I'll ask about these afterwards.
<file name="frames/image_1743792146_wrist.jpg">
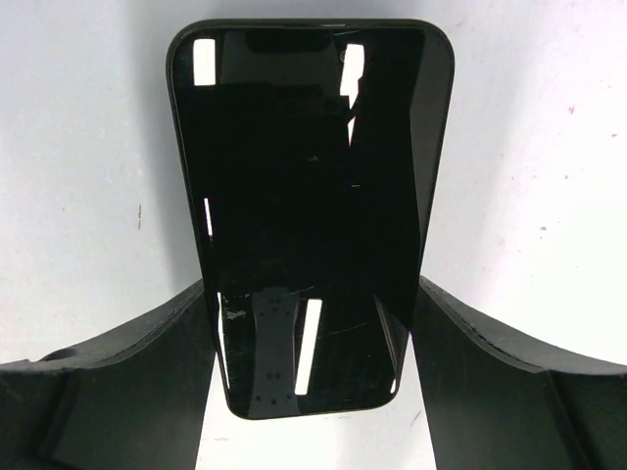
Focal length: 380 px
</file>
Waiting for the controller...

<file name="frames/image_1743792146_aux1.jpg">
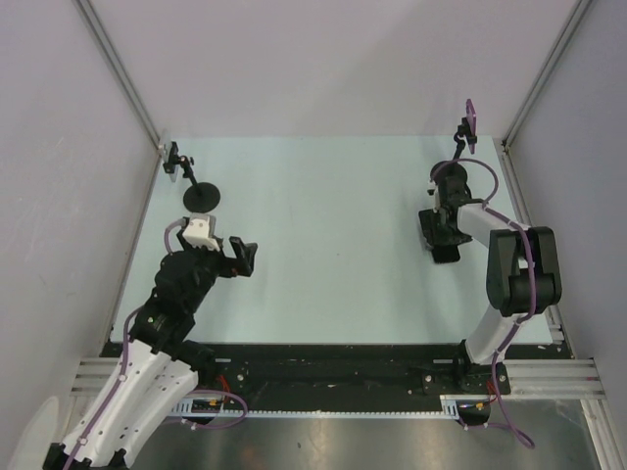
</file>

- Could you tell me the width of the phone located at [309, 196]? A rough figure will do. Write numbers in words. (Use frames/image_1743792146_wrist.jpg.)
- eight centimetres
